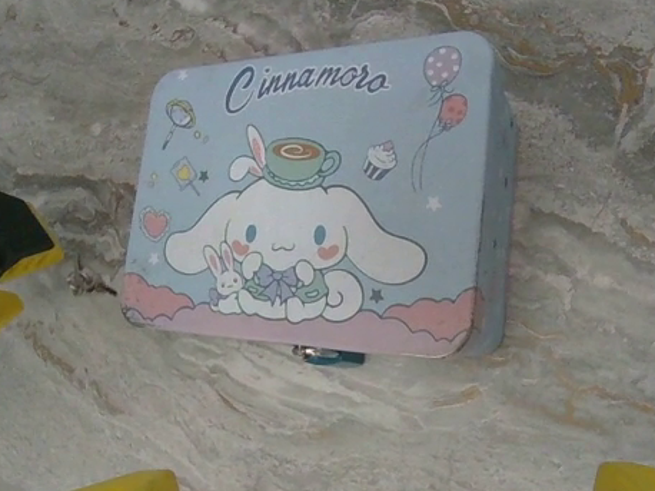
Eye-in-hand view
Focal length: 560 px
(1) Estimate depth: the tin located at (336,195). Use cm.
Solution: 23.3
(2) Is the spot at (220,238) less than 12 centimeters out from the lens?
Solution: Nope.
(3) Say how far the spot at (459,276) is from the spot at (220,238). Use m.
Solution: 0.112
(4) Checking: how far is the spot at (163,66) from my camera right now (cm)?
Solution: 41.0
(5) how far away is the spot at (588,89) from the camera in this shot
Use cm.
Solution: 26.6
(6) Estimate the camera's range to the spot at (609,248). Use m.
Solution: 0.247
